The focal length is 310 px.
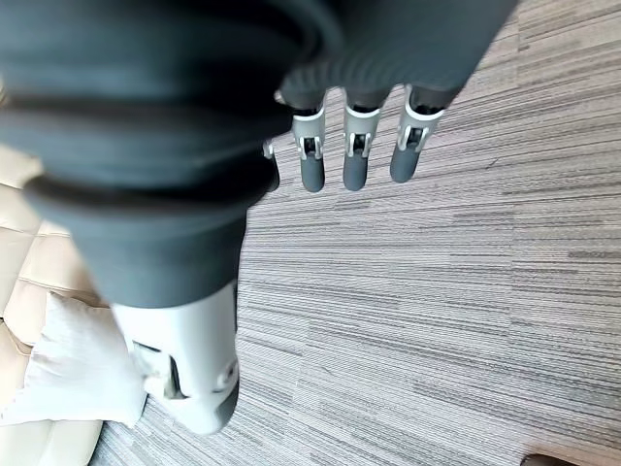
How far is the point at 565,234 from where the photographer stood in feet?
1.71

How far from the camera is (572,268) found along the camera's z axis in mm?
502

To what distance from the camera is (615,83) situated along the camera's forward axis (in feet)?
1.74

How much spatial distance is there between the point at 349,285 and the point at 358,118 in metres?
0.64

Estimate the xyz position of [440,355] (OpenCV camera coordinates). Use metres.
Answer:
(0.273, 0.205, 0.585)

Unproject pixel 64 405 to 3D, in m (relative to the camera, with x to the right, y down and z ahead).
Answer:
(-0.701, 0.475, 0.919)

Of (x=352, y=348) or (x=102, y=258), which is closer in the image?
(x=102, y=258)

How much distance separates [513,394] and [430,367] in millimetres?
133

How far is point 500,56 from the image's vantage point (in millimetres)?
682

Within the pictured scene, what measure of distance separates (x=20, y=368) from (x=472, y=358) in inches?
50.00

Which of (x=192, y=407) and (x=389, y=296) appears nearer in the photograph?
(x=192, y=407)

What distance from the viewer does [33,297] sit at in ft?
3.42

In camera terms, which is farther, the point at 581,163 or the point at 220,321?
the point at 581,163

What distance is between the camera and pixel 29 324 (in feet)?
3.29

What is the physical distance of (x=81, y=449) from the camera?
1.06 metres

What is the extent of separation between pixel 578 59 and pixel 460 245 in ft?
1.37

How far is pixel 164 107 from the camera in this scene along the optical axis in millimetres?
43
